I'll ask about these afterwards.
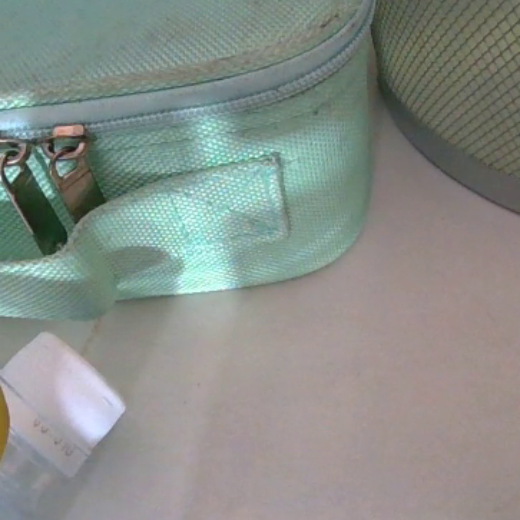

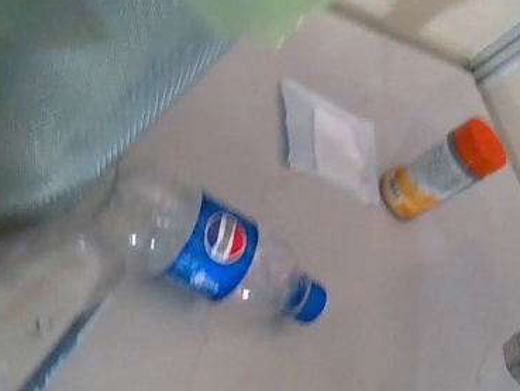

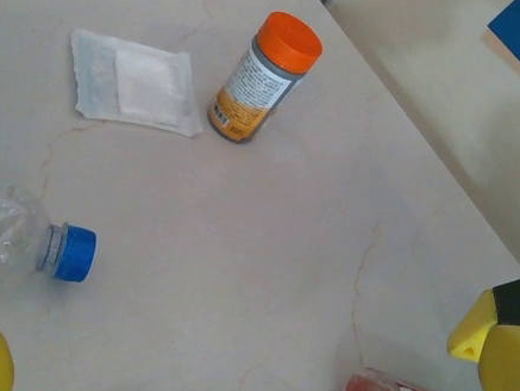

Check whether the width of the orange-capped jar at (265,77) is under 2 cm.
no
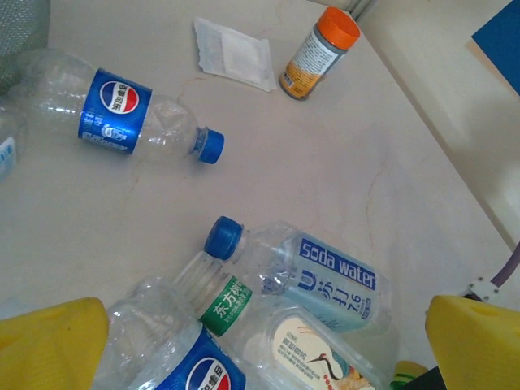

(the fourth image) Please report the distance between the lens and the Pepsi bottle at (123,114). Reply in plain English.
Looks like 23.5 cm.
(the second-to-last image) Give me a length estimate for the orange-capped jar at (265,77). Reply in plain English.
That's around 11.7 cm.
